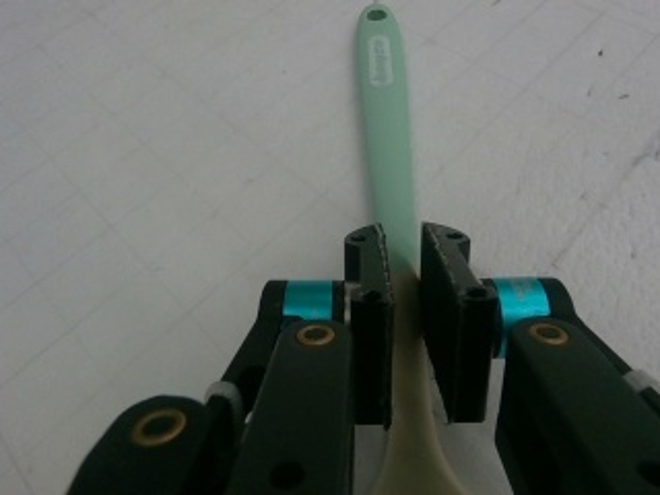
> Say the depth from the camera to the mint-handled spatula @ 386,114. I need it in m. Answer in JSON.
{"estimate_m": 0.14}
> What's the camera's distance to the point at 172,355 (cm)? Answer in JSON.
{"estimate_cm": 11}
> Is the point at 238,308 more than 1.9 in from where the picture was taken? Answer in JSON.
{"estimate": true}
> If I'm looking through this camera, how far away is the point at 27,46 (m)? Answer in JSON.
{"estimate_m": 0.18}
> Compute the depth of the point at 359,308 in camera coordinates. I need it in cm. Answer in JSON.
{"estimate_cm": 7}
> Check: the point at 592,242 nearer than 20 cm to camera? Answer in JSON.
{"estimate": true}
